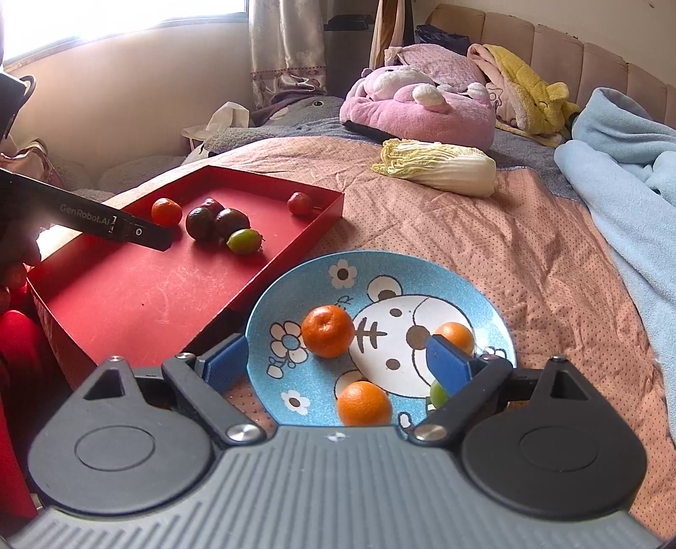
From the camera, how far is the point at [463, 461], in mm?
about 46 mm
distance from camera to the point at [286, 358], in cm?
about 22.6 cm
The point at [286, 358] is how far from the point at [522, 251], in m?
about 0.309 m
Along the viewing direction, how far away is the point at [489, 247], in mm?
about 339 mm
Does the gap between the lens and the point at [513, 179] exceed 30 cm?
yes
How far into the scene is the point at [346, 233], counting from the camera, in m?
about 0.377 m
